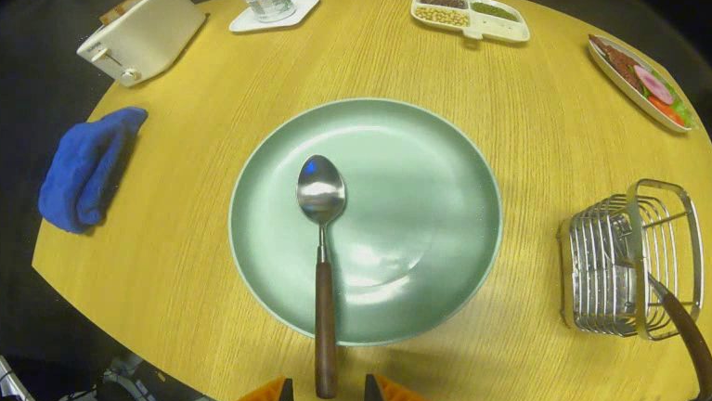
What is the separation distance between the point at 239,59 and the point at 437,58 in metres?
0.26

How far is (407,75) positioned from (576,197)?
8.34 inches

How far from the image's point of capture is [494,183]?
20.4cm

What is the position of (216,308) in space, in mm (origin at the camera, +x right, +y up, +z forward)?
(-123, -106, 232)

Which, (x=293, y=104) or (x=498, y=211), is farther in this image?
(x=293, y=104)

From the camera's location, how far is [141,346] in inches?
8.95

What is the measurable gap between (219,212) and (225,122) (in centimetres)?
12.7

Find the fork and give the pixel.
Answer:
(689, 338)

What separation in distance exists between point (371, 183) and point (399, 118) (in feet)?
0.23

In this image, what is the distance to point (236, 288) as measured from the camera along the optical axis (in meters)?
0.24

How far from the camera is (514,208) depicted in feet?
0.74

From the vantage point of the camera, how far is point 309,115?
255mm

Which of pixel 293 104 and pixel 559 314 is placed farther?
pixel 293 104

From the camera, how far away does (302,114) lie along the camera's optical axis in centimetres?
25.3

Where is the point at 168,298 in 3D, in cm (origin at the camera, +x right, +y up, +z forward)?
(-18.5, -10.3, 24.3)

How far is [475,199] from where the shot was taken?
0.720 feet

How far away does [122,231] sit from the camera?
11.27 inches
